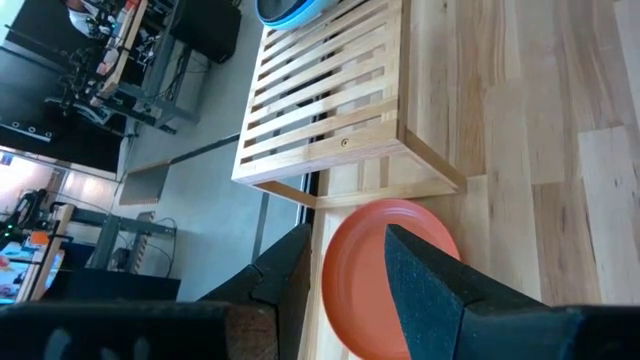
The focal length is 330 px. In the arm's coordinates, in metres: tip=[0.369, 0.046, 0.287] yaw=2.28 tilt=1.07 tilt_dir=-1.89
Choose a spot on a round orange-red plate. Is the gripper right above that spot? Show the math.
Round orange-red plate: at (356, 293)
Where the gripper would land: (552, 314)
Error right in the picture ~ -0.217 m
Error up in the picture ~ 0.045 m
Picture right, in the arm's axes = (cos(yaw), sin(yaw)) = (cos(2.28), sin(2.28)) = (-0.651, 0.759)
Picture up, in the arm's axes = (-sin(yaw), cos(yaw)) = (-0.759, -0.651)
Move = error right * picture right + error up * picture up = -0.217 * (-0.651, 0.759) + 0.045 * (-0.759, -0.651) = (0.107, -0.194) m
New position = tip + move = (0.369, 0.046) + (0.107, -0.194) = (0.476, -0.148) m
Distance to move = sqrt(0.107**2 + (-0.194)**2) = 0.222 m
Lined up (within 0.02 m)? 0.222 >= 0.02, so no
